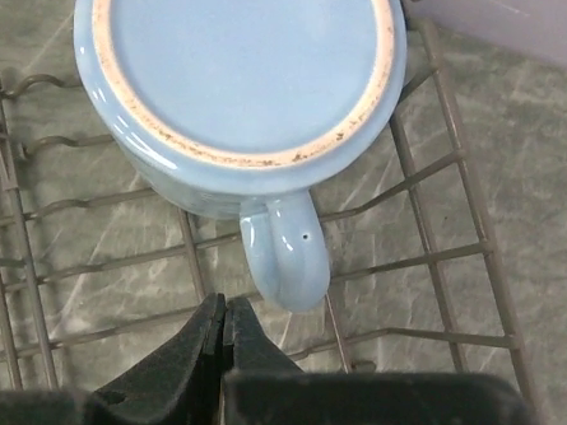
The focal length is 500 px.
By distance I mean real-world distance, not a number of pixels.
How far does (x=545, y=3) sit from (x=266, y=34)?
160 millimetres

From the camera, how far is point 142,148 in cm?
14.1

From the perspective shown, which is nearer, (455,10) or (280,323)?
(280,323)

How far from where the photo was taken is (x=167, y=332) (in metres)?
0.218

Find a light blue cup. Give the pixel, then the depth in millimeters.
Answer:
[240, 57], 151 millimeters

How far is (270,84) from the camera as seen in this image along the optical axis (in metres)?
0.151

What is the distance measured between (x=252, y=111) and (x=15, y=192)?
0.417 feet

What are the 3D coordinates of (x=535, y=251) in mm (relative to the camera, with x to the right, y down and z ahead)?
(127, 20, 261)

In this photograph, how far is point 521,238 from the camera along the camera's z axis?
26.0 centimetres

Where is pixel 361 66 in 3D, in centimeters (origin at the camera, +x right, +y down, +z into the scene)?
(2.3, -4.4, 15.5)

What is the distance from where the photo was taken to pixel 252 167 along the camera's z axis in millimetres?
145

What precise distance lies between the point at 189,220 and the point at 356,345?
96 millimetres

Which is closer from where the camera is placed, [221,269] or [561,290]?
[221,269]

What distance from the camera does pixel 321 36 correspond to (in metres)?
0.156

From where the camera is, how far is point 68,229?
0.217 metres

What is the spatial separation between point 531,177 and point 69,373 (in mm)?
244

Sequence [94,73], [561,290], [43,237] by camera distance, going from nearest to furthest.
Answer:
[94,73] → [43,237] → [561,290]

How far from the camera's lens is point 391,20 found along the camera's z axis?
159 millimetres
